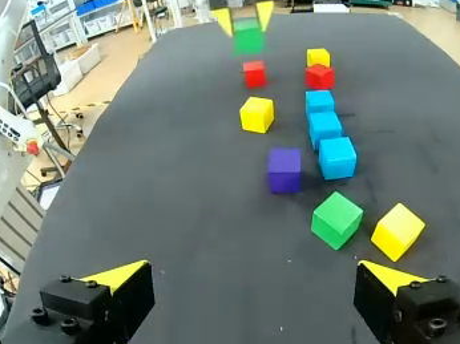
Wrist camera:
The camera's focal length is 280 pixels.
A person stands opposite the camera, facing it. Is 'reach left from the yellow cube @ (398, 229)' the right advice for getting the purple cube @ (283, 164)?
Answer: no
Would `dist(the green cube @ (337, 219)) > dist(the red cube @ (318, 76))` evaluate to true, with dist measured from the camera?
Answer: no
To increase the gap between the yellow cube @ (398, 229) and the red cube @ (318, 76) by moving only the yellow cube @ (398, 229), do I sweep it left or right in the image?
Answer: right
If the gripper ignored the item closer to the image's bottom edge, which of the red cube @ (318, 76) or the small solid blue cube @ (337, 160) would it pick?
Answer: the red cube
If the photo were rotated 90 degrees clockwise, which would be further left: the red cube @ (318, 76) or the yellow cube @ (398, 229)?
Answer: the yellow cube
